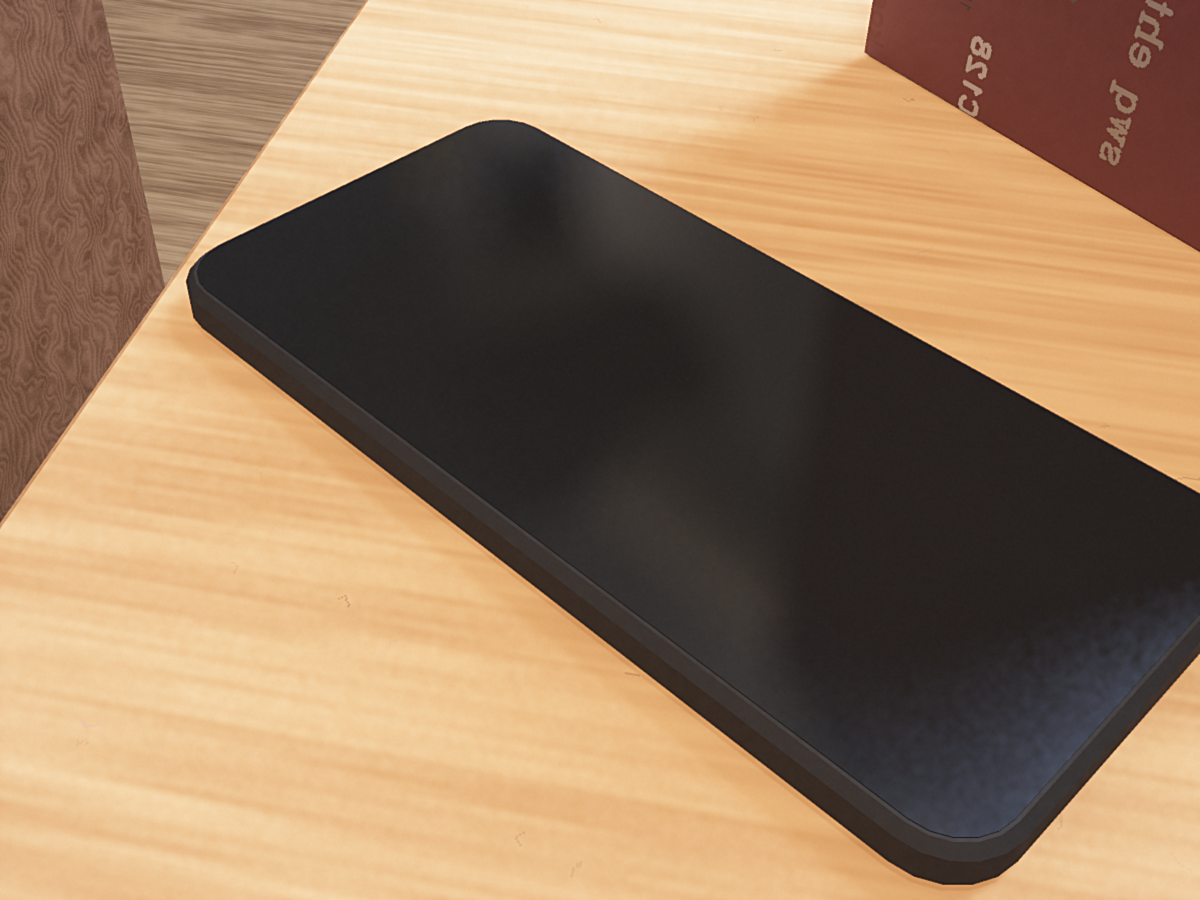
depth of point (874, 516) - 20 centimetres.
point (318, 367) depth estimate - 22 centimetres.
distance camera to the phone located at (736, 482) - 20 centimetres.
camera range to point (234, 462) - 21 centimetres.
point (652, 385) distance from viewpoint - 22 centimetres.
